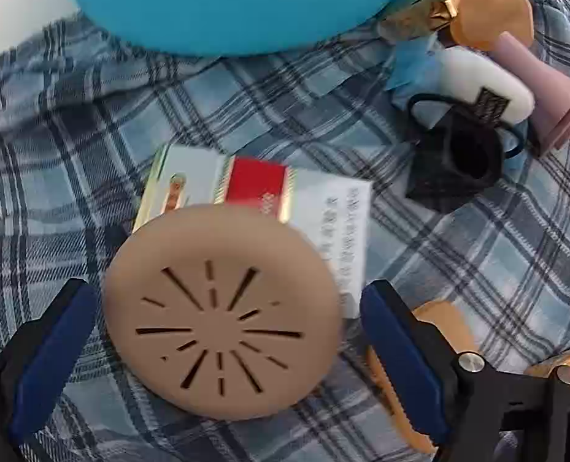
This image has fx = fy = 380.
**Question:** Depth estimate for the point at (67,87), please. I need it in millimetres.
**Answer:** 155 mm

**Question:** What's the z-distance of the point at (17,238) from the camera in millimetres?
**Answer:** 123 mm

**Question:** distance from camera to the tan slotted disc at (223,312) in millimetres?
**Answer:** 115 mm

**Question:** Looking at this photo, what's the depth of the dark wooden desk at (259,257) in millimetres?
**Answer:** not in this picture

